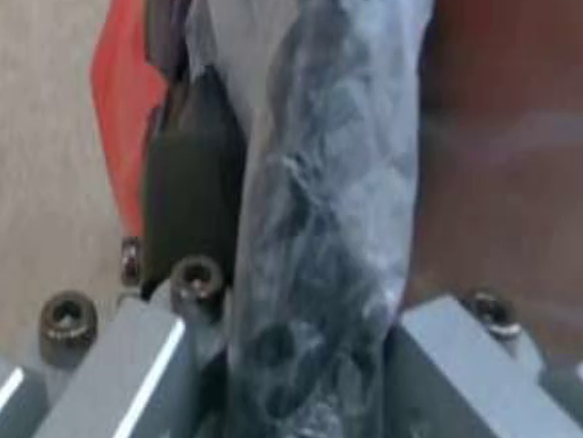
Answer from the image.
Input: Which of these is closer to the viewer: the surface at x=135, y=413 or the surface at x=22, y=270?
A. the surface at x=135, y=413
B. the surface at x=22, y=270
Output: A. the surface at x=135, y=413
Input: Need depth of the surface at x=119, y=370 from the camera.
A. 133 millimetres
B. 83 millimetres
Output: B. 83 millimetres
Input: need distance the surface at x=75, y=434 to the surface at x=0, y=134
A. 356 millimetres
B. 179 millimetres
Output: A. 356 millimetres
